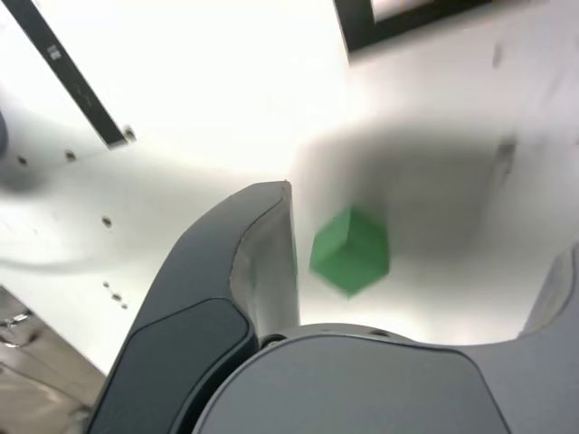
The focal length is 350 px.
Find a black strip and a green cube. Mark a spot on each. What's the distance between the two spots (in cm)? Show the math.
Black strip: pixel (73, 76), depth ≈ 23.7 cm
Green cube: pixel (350, 252), depth ≈ 23.5 cm
Offset across the image ≈ 22.1 cm
Depth offset = 23.7 − 23.5 = 0.2 cm
Distance = √(offset across the image² + depth offset²) = √(22.1² + 0.2²) = 22.1 cm
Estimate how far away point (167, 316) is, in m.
0.073
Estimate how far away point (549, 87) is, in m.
0.185
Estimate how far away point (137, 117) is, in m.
0.247
